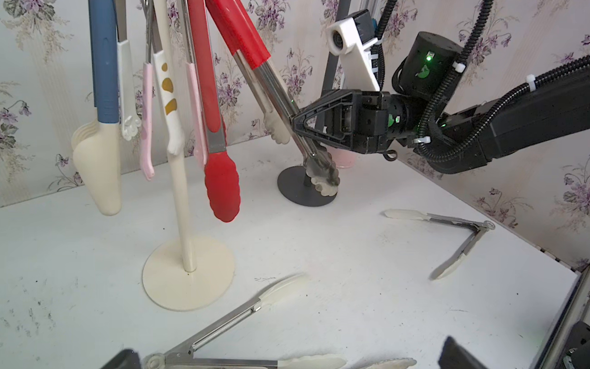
The white bench at (4, 275) appears at a camera distance of 43.2 cm.
As for point (589, 271) and the cream post rack at (206, 284), the farther away is point (589, 271).
The camera sees point (34, 138) at a depth of 53.0 cm.
Looking through the camera, point (248, 365) is about 37.8 cm away.
The range from the camera to point (72, 100) is 54.6 cm.
